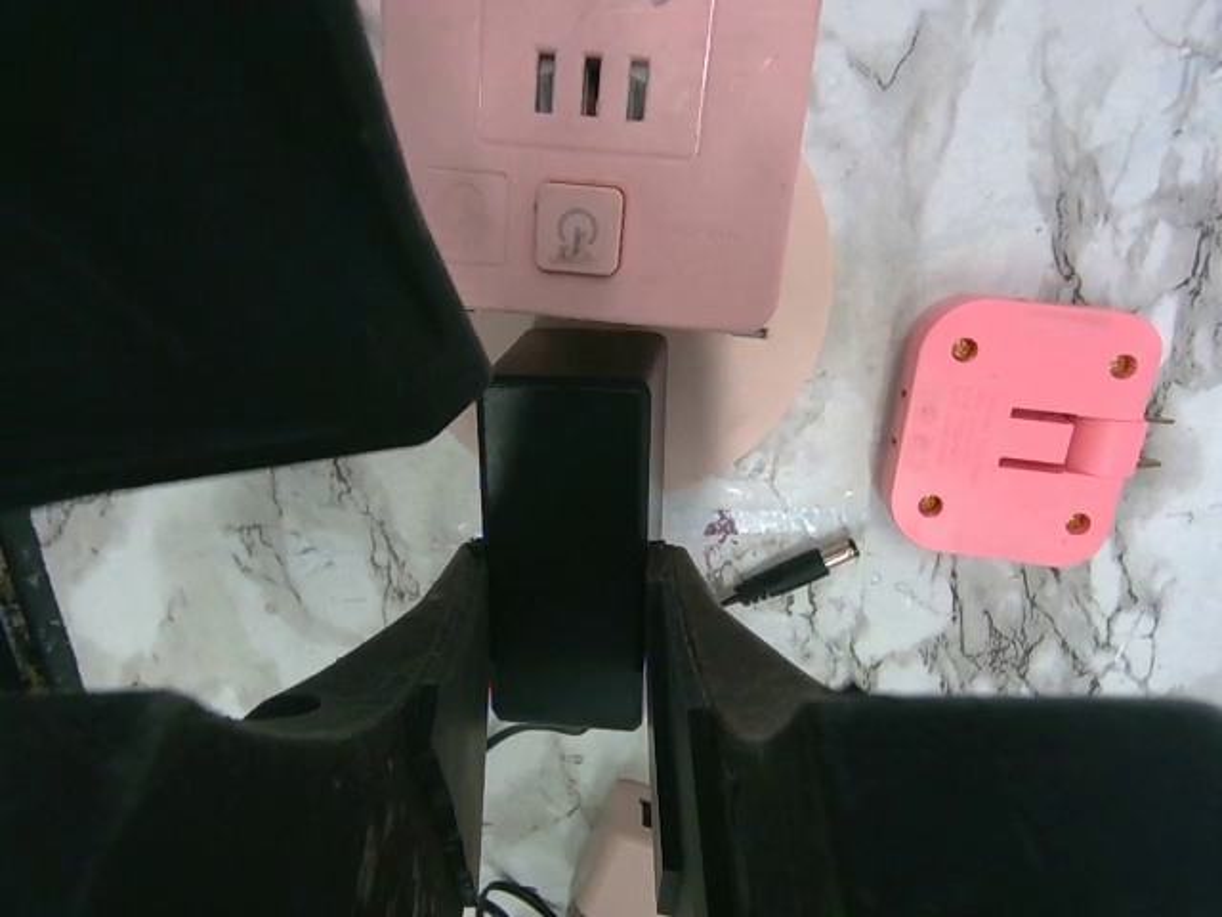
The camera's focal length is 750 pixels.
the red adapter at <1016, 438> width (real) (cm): 5.9
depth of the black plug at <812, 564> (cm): 20.9
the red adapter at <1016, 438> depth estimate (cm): 18.2
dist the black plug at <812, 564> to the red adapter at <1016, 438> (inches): 2.4
